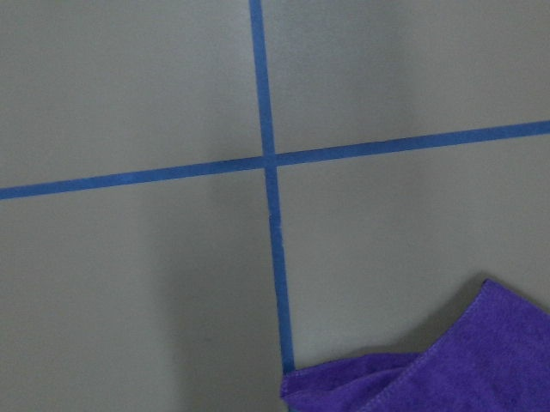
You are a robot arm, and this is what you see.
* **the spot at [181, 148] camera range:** 328 mm
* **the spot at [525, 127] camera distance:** 299 mm
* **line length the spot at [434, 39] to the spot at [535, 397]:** 273 mm
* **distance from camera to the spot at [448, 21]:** 308 mm
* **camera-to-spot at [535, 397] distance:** 278 mm
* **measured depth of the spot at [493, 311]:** 285 mm
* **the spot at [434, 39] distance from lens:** 309 mm
